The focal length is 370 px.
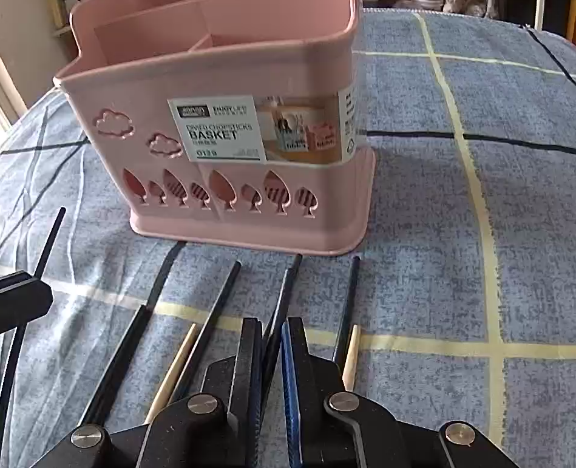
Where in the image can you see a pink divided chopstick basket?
(234, 121)

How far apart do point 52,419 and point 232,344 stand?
0.340 ft

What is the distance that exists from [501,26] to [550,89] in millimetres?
183

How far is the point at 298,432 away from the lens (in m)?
0.07

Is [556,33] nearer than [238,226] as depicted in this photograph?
No

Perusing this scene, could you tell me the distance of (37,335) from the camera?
6.96 inches

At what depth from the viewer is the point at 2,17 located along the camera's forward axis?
2.816 ft

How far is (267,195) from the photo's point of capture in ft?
0.57

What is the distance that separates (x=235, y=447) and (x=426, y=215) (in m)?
0.16

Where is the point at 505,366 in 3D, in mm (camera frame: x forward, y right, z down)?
(132, 93, 56)

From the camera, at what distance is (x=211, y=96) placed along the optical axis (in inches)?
5.40

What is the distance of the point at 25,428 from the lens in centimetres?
13.9

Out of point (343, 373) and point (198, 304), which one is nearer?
point (343, 373)

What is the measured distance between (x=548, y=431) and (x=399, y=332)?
8.3 cm

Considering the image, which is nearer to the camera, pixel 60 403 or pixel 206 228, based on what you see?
pixel 60 403

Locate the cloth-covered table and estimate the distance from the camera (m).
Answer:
[544,224], 0.174 m

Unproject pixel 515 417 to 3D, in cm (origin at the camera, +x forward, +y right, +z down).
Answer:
(11.7, 9.3, 7.3)

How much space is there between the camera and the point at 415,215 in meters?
0.19

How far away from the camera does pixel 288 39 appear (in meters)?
0.15
